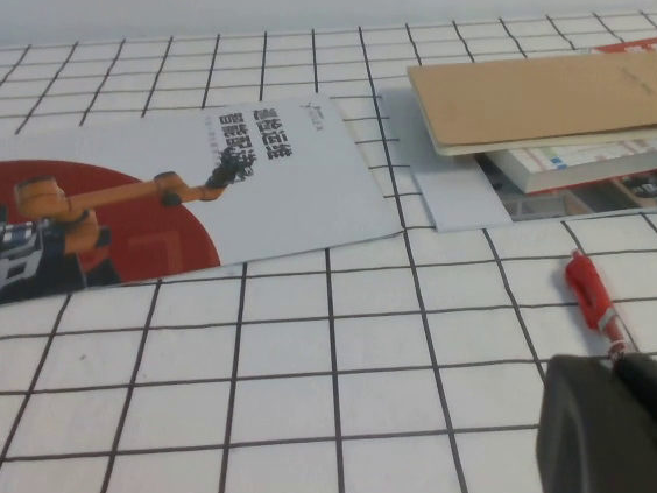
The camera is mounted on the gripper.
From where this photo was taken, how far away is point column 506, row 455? 28.7 centimetres
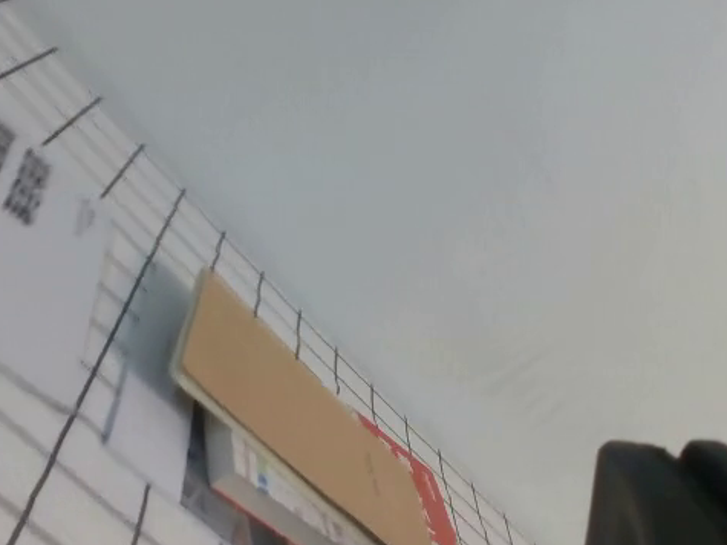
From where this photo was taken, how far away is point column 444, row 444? 85.5 centimetres
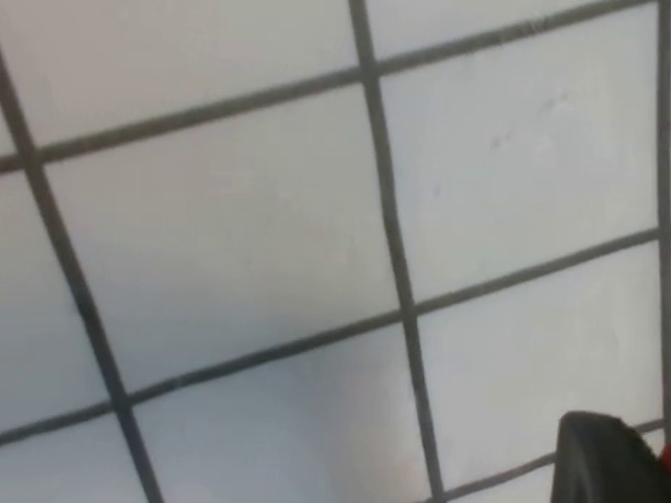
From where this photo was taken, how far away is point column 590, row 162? 15.9 centimetres
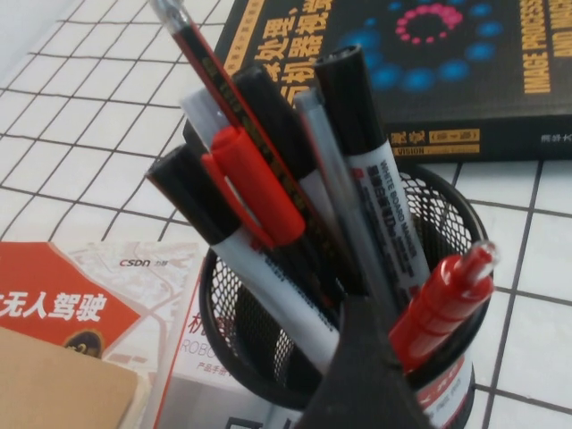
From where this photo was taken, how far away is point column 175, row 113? 39.5 centimetres
